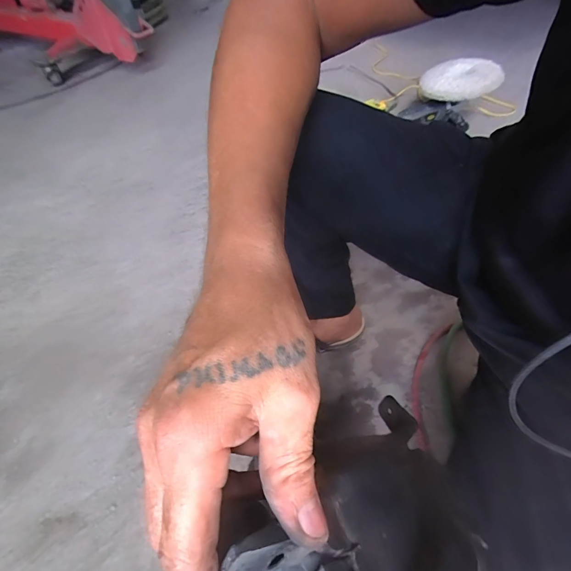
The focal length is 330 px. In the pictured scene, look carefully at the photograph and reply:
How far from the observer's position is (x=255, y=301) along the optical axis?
0.148 m

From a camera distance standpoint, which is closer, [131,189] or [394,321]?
[394,321]

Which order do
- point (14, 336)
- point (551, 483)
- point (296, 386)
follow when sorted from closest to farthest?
point (296, 386), point (551, 483), point (14, 336)

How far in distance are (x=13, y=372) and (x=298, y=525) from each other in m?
0.794

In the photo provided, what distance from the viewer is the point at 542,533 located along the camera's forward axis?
0.899ft

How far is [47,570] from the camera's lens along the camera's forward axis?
1.610ft

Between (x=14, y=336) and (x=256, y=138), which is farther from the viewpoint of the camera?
(x=14, y=336)

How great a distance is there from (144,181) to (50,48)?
1.530 meters

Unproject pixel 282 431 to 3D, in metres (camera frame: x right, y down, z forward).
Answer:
(-0.001, 0.061, 0.139)

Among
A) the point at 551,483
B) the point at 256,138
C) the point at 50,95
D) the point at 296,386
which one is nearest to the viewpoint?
the point at 296,386

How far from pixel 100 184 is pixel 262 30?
1.025 meters

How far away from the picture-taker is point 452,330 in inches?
26.62

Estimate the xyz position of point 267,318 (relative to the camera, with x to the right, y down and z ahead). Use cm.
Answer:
(-0.8, 1.4, 14.5)

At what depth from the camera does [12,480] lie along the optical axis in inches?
22.12

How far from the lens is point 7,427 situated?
2.030 feet

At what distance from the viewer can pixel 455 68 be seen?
3.488ft

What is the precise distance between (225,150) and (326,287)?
1.057 ft

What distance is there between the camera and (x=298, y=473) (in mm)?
141

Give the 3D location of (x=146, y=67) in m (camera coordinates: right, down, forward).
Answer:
(-0.624, -0.978, 1.475)

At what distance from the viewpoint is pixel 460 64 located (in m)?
1.075

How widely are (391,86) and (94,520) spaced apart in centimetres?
165.5

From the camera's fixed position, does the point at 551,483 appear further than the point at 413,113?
No

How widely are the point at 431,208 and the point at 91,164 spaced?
3.718 feet
